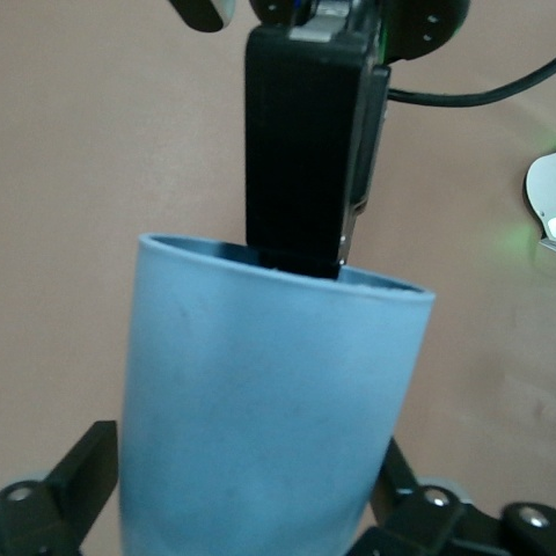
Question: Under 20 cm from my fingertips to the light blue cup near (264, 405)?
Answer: yes

